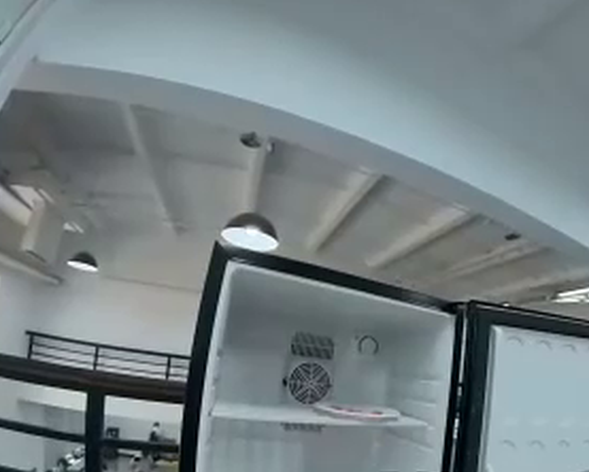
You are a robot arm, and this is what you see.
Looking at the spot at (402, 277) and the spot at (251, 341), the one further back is the spot at (402, 277).
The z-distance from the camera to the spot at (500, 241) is 410 centimeters.
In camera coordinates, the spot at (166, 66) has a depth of 147 centimeters.
